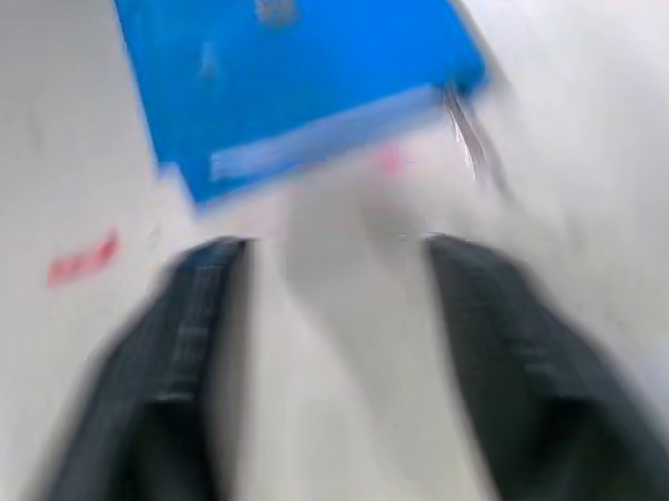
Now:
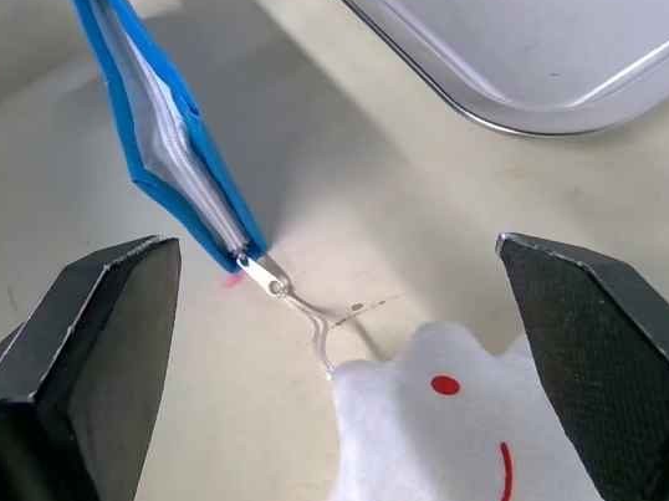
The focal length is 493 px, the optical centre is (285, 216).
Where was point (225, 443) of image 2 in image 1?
[380, 366]
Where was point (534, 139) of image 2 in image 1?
out of view
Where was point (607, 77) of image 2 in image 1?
out of view
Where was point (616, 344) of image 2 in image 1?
on the gripper
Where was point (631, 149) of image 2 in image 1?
out of view
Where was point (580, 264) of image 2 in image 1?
on the gripper
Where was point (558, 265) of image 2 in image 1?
on the gripper
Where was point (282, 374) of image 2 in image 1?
hidden
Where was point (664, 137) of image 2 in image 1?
out of view
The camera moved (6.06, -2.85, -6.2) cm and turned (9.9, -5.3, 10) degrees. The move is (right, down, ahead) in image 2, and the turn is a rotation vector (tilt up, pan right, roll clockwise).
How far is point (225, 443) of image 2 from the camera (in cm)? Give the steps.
Same point in image 1: (380, 366)
Lens distortion: small
Without the rotation = (380, 366) rotated by (-9.9, 5.3, -10) degrees = (472, 445)
Parallax in x = 472 − 225 = 247 px
Pixels from centre = 472 − 285 = 187 px
Depth = (focal length × move right − pixels from centre × move ahead) / parallax = (493 × 6.06 − 187 × (-6.2)) / 247 = (2987.58 − (-1159.4)) / 247 = 4146.98 / 247 = 16.8 cm
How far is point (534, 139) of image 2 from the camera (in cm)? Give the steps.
Same point in image 1: out of view, so can't triangulate
Estimated depth ≈ 18.6 cm
